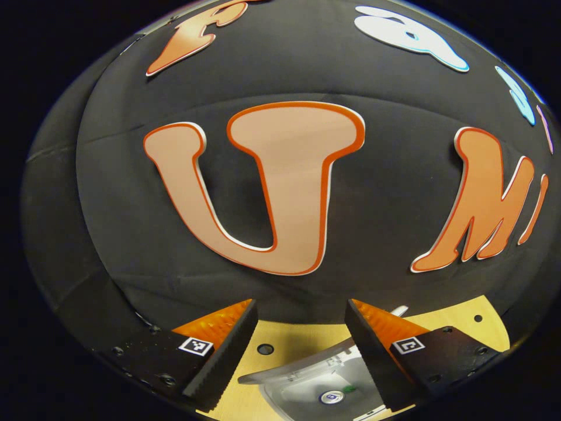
Q1. For this image, determine the depth of pixel [269, 170]. Give it in millimeters.
A1. Approx. 221 mm

Q2. Estimate the distance between the camera and pixel [218, 188]. Give it in millimeters.
A2. Approx. 284 mm

Q3. is pixel [170, 183] closer than 400 mm to the camera
(yes/no)
A3. Yes

Q4. quick q: pixel [284, 237] farther from cam than pixel [342, 299]? (yes/no)
A4. No

Q5. Give me the depth of pixel [418, 211]. Give it in millimeters.
A5. Approx. 237 mm

